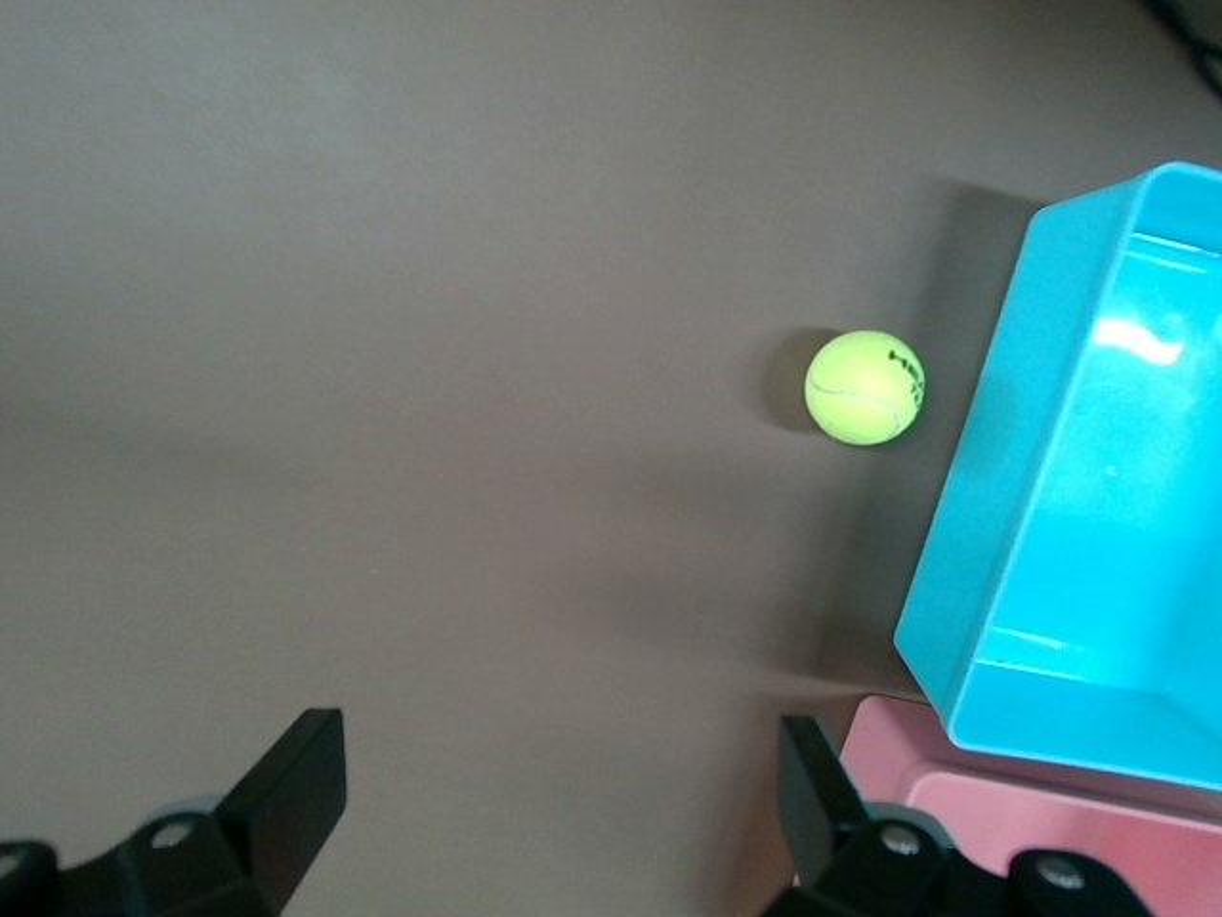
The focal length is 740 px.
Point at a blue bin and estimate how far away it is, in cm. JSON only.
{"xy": [1058, 635], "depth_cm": 52.2}
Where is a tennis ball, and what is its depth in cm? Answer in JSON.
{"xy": [867, 377], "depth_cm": 40.3}
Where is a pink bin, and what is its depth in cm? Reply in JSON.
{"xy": [1037, 816], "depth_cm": 55.2}
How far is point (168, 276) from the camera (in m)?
0.434
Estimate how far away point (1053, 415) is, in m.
0.384
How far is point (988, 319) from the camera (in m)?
0.470
